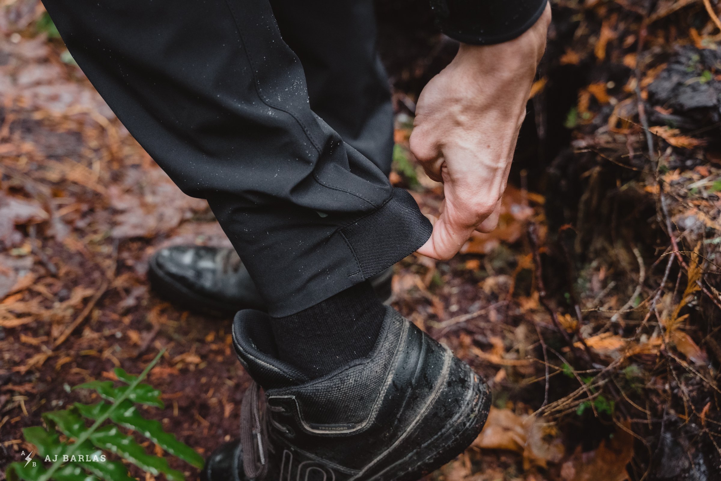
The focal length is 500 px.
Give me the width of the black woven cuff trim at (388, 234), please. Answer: ~4.3 centimetres
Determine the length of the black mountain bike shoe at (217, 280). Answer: ~28.3 centimetres
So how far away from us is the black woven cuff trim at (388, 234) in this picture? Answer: ~39.3 centimetres
